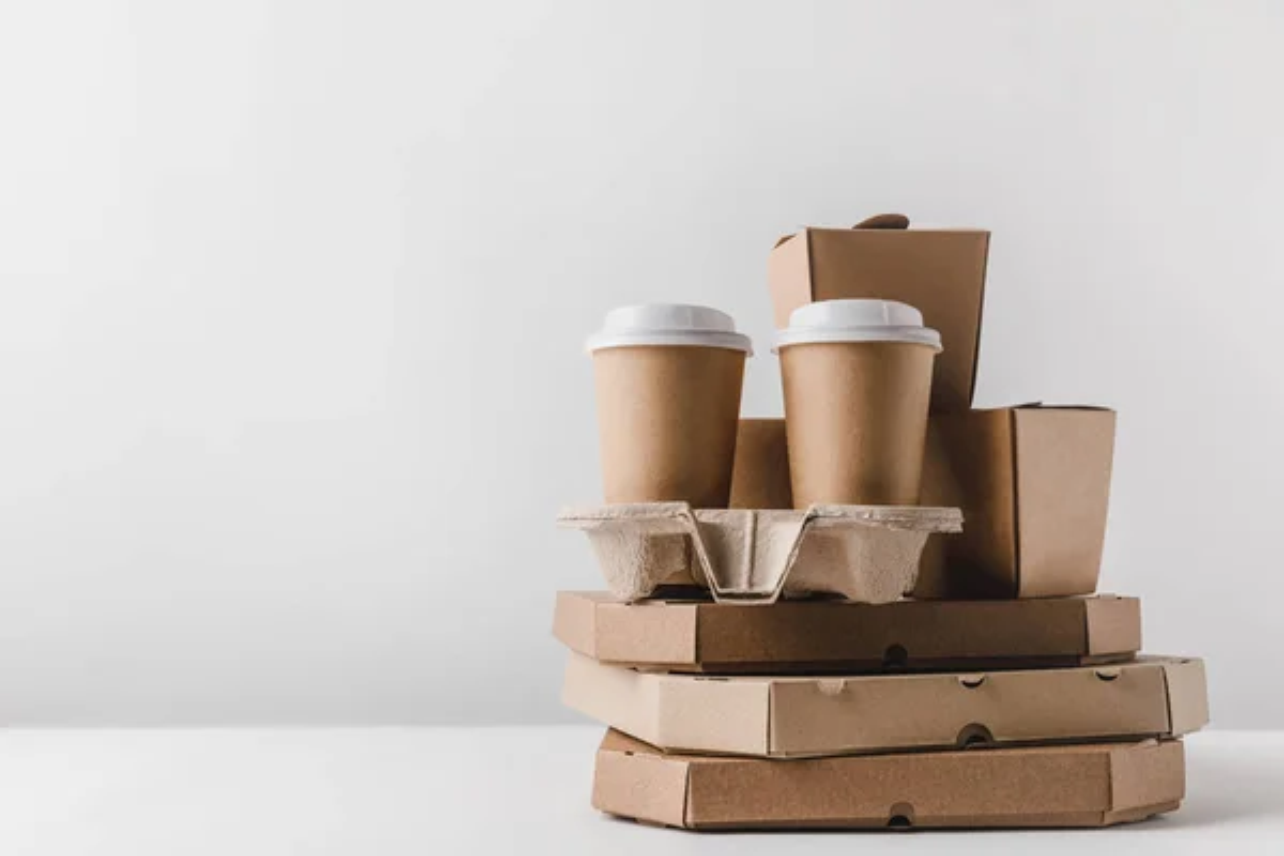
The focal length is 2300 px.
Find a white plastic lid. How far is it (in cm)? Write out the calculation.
Position in the image: (857, 324)
Edges: (782, 330), (940, 334)
Apparent size = sqrt((940 - 782)**2 + (334 - 330)**2) = 158 px
True size ~ 8.8 cm
Distance from the camera = focal length * true size / apparent size = 2300 * 8.8 / 158 = 128.1 cm
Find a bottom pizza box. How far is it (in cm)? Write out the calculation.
Position in the image: (893, 788)
Edges: (593, 788), (1184, 784)
Apparent size = sqrt((1184 - 593)**2 + (788 - 784)**2) = 591 px
True size ~ 32.0 cm
Distance from the camera = focal length * true size / apparent size = 2300 * 32.0 / 591 = 124.5 cm
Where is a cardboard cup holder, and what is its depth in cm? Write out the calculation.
Position in the image: (760, 551)
Edges: (559, 521), (957, 529)
Apparent size = sqrt((957 - 559)**2 + (529 - 521)**2) = 398 px
True size ~ 22.0 cm
Distance from the camera = focal length * true size / apparent size = 2300 * 22.0 / 398 = 127.1 cm
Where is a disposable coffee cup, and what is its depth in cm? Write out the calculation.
Position in the image: (857, 401)
Edges: (852, 503), (859, 300)
Apparent size = sqrt((859 - 852)**2 + (503 - 300)**2) = 203 px
True size ~ 11.4 cm
Distance from the camera = focal length * true size / apparent size = 2300 * 11.4 / 203 = 129.2 cm
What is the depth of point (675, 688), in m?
1.25
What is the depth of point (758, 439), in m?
1.40
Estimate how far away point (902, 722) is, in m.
1.25
